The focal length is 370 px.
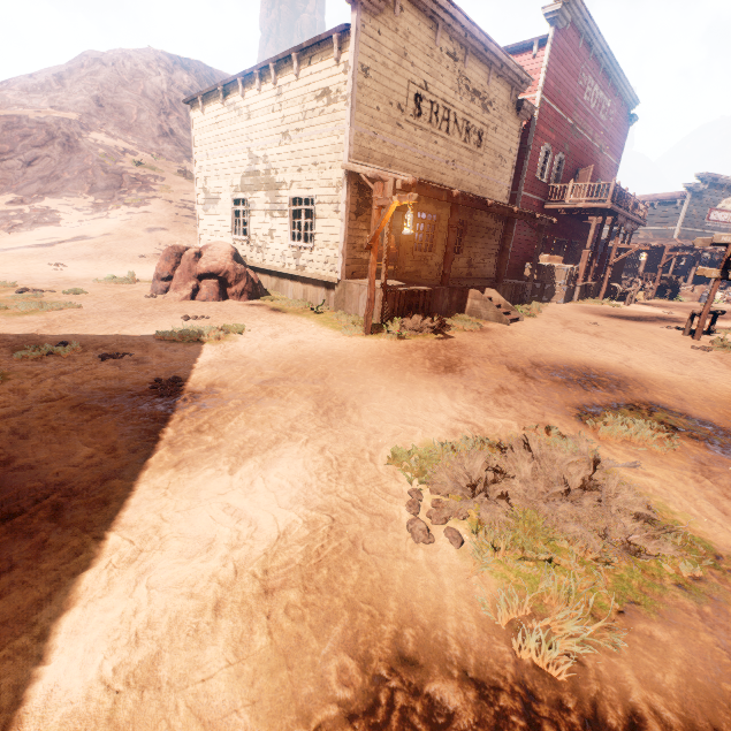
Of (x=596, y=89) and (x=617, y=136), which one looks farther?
(x=617, y=136)

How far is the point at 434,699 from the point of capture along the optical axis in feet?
6.00

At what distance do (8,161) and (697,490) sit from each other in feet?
154

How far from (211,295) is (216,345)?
16.8ft

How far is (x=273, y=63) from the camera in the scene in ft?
37.1

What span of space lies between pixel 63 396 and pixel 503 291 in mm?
14384

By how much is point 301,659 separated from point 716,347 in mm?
13944

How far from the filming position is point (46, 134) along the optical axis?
31944 mm

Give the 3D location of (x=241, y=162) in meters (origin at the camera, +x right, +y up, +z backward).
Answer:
(-4.63, 7.54, -13.74)

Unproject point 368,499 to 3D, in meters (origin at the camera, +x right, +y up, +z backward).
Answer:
(0.03, -1.18, -3.25)

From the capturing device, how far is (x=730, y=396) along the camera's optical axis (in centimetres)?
685

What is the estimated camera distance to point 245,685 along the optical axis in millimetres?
1817

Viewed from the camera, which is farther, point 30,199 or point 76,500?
point 30,199

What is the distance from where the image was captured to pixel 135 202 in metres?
27.7

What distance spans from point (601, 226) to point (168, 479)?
23.7m

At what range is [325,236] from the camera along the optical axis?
1123cm

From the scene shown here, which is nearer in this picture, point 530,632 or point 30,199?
point 530,632

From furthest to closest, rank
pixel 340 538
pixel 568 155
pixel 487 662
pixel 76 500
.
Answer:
pixel 568 155 → pixel 76 500 → pixel 340 538 → pixel 487 662

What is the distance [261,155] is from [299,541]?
44.4 ft

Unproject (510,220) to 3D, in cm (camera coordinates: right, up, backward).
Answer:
(550, 549, -1399)

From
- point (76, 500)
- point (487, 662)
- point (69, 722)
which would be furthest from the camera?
point (76, 500)

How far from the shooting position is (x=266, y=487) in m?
3.29

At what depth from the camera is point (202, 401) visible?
4898 mm
